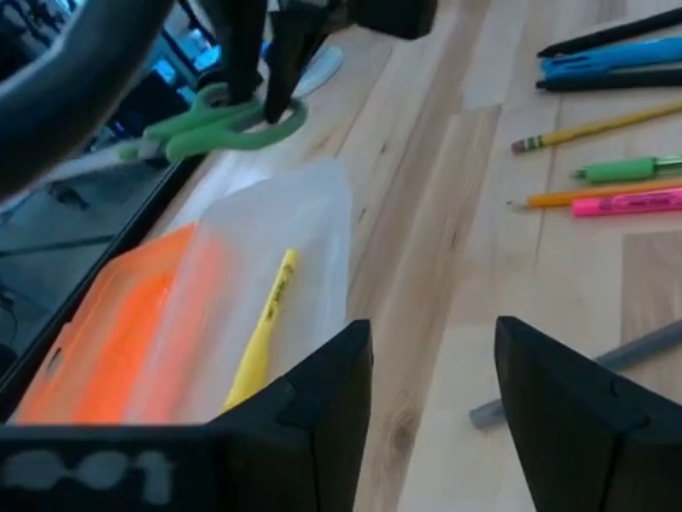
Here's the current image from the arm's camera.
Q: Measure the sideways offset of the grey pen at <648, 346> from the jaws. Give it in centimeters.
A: 9.7 centimeters right.
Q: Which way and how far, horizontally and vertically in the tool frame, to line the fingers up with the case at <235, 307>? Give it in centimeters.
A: You'd move 13.0 centimeters left and 9.4 centimeters down.
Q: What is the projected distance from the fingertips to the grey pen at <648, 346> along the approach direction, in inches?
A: Around 2.9 inches forward.
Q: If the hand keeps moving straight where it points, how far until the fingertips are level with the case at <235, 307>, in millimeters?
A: The case at <235, 307>: 211 millimeters.
